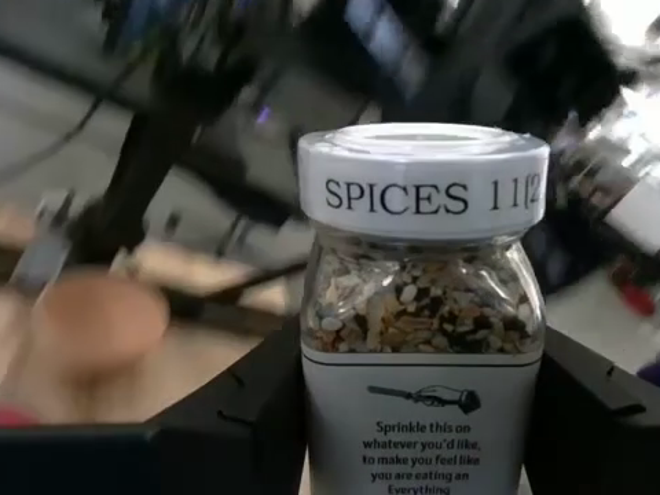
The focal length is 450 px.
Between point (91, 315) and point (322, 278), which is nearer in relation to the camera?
point (322, 278)

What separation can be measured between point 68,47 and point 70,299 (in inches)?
26.23

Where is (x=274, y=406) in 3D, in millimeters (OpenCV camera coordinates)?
(-8, 24, 68)

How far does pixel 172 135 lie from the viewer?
525mm

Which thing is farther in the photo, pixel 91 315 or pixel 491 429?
pixel 91 315

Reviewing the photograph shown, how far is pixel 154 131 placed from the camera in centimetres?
52.5

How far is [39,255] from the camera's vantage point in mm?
687

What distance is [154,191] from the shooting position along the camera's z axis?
58.9 cm

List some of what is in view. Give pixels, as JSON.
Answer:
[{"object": "clear spice jar", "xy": [421, 316]}]

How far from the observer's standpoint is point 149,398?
609 millimetres

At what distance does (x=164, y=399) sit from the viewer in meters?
0.62

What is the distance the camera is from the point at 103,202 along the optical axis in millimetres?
601

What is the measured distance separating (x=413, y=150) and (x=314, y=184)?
0.02m

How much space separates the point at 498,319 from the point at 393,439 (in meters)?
0.03

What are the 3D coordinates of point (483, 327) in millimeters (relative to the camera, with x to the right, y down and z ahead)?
(24, 13, 69)

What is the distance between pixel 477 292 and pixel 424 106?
164 millimetres

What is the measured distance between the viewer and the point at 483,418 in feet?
0.24

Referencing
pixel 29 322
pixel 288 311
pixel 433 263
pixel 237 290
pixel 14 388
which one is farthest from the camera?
pixel 288 311
